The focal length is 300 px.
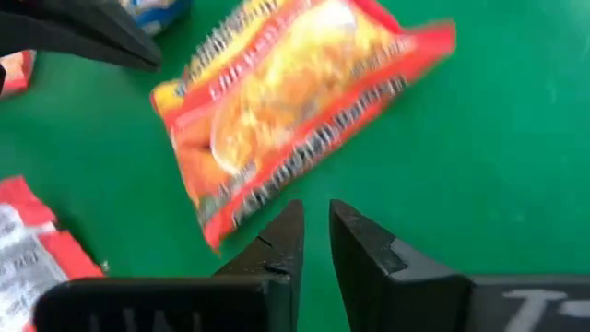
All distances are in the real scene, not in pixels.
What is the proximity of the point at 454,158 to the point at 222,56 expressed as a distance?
0.124 metres

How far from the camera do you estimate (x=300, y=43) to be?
14.2 cm

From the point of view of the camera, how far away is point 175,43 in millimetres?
244

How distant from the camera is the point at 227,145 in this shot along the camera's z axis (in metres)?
0.152

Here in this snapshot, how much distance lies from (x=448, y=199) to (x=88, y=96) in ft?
0.972

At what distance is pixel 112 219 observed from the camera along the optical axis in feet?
0.655

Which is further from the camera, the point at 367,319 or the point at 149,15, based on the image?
the point at 149,15

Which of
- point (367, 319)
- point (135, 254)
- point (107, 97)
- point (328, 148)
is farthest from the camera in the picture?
point (107, 97)

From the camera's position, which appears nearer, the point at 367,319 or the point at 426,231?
the point at 367,319

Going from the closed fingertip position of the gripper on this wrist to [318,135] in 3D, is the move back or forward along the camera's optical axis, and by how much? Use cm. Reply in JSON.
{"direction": "forward", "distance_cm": 3.6}

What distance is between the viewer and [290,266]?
63 millimetres

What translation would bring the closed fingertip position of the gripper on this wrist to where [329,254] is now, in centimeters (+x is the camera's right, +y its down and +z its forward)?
(0.5, 2.1, 2.7)

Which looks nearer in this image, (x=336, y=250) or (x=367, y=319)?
(x=367, y=319)

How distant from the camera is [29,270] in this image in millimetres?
172

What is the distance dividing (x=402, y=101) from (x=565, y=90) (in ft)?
0.207

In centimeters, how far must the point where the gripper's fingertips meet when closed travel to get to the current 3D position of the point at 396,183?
4.6

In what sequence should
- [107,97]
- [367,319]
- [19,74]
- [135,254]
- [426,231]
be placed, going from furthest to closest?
1. [19,74]
2. [107,97]
3. [135,254]
4. [426,231]
5. [367,319]

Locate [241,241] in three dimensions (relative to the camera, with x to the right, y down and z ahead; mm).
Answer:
(-27, 38, 156)

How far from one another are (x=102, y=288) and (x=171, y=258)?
14.6 cm

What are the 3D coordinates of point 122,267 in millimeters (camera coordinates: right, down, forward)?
(-103, 60, 181)

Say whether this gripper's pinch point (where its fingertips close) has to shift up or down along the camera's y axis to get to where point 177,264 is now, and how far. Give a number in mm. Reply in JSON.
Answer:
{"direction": "down", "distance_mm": 34}

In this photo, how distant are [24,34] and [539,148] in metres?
0.233

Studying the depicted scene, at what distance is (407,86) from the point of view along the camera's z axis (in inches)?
5.94

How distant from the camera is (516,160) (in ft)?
0.396

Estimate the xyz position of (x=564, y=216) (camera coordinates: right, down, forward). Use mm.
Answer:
(97, 18, 109)

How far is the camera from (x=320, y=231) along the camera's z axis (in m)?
0.142

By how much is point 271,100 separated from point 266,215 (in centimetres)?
5.7
